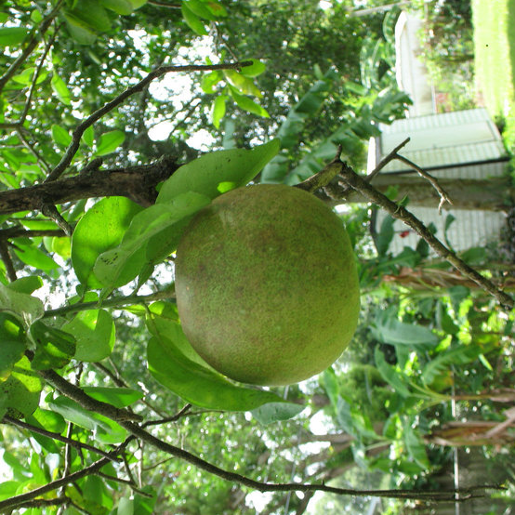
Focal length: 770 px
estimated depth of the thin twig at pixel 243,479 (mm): 499
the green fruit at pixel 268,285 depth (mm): 449
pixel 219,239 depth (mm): 463
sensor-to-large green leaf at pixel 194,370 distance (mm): 492
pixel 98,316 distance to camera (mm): 463
